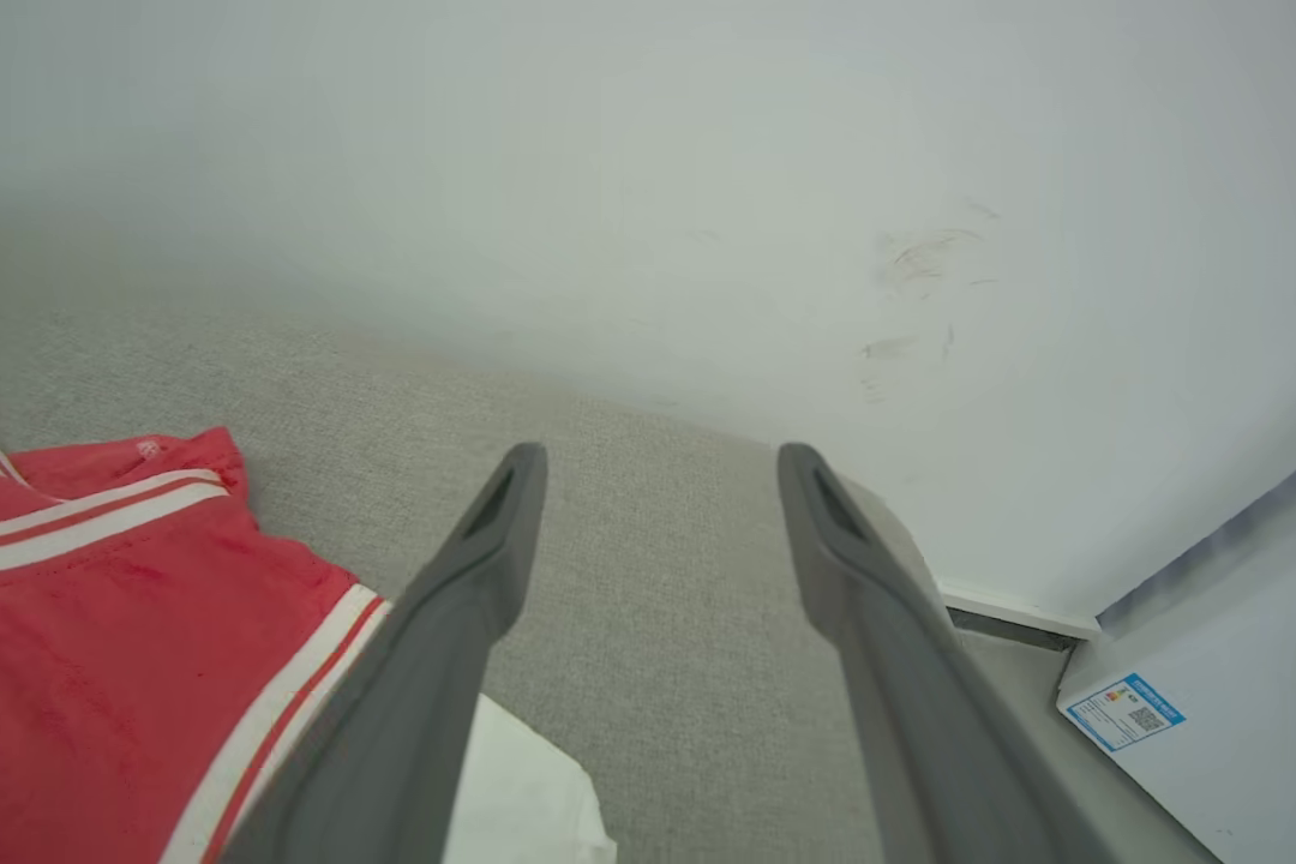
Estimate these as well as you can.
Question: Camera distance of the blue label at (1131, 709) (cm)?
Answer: 71.3 centimetres

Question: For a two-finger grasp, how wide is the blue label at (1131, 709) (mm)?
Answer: 108 millimetres

